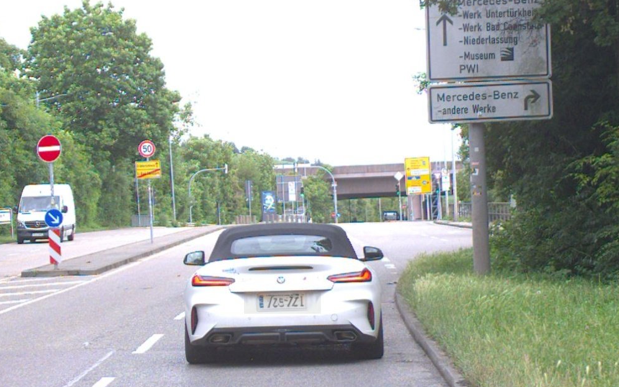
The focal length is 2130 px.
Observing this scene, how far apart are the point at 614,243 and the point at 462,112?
11.2 feet

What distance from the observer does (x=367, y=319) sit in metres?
18.8

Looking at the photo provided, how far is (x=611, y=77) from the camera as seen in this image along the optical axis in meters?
36.0

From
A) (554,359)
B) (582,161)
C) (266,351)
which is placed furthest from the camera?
(582,161)

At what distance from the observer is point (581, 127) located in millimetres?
35747

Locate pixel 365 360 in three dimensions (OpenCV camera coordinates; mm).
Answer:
(541, 1593, 20406)

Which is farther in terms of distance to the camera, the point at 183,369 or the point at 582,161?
the point at 582,161

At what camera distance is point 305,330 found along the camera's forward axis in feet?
61.4

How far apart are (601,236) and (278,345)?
620 inches

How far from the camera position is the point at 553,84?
3270 centimetres

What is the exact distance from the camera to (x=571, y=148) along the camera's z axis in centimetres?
3669

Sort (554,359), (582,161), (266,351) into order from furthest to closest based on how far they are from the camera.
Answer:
1. (582,161)
2. (266,351)
3. (554,359)

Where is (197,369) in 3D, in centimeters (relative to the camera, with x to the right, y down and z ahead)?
(-105, 163, 1984)

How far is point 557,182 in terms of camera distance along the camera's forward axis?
1443 inches

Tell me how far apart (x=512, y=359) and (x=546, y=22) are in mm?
17480

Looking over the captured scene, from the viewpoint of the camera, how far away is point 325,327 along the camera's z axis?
18698 mm

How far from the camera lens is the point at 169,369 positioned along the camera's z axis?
1990cm

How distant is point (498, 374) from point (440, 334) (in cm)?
638

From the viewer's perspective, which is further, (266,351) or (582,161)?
(582,161)

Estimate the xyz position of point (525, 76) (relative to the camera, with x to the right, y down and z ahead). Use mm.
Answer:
(3309, -1781, 32751)

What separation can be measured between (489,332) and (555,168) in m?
19.1

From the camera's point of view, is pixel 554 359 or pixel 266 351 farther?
pixel 266 351

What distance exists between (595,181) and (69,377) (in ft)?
60.5
